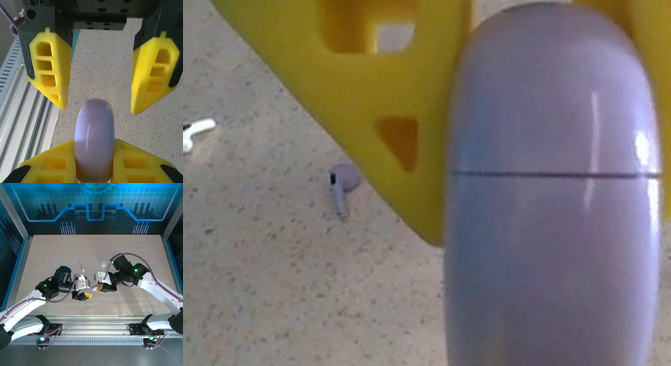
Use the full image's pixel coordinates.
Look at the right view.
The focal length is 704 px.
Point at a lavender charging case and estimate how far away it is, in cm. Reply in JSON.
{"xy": [553, 303], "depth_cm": 5.9}
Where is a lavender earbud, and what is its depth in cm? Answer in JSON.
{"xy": [341, 186], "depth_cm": 38.9}
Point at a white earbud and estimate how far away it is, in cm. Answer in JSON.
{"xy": [187, 136], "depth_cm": 41.5}
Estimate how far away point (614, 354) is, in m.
0.061
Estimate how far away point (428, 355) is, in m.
0.336
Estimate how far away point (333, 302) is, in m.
0.356
